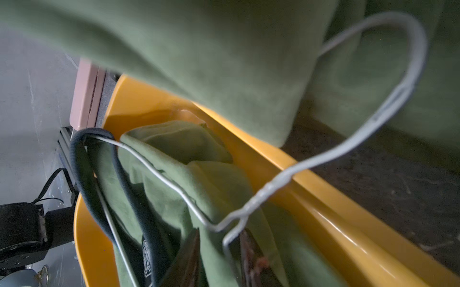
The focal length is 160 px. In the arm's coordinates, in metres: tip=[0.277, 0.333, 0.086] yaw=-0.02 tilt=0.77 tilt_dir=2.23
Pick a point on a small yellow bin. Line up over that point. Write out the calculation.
Small yellow bin: at (372, 256)
Going straight down, the gripper lands at: (222, 235)
Offset right in the image ≈ 0.078 m
Offset up in the image ≈ -0.017 m
Image right, in the arm's axes = (cos(yaw), sin(yaw)) = (cos(-0.02), sin(-0.02)) = (1.000, -0.020)
Image up, in the arm's axes = (-sin(yaw), cos(yaw)) = (0.020, 1.000)
Move = offset right * image right + offset up * image up = 0.078 * (1.000, -0.020) + (-0.017) * (0.020, 1.000) = (0.078, -0.019) m
Target = tip + move = (0.277, 0.333) + (0.078, -0.019) = (0.355, 0.314) m
Distance to move = sqrt(0.078^2 + (-0.019)^2) = 0.080 m
Lined up to begin with (within 0.02 m)? 0.080 >= 0.02, so no
